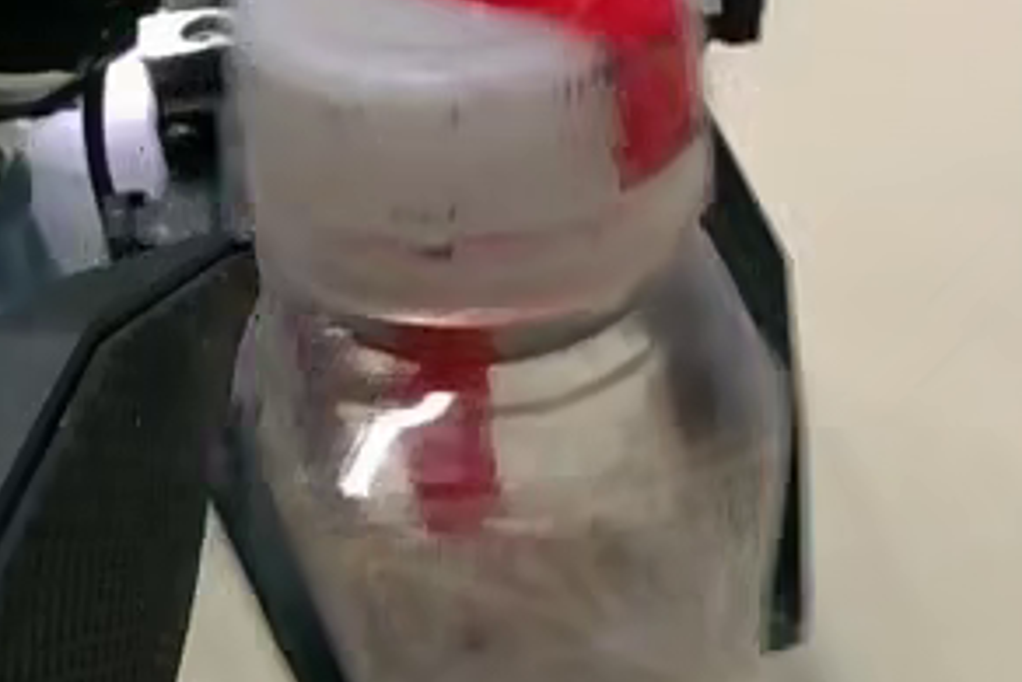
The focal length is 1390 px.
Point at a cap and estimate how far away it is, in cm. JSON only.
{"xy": [470, 127], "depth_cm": 9.1}
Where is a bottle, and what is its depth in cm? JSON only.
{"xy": [509, 375], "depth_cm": 10.2}
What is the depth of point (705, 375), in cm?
10.9
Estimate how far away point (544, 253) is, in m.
0.10
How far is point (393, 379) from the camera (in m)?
0.10
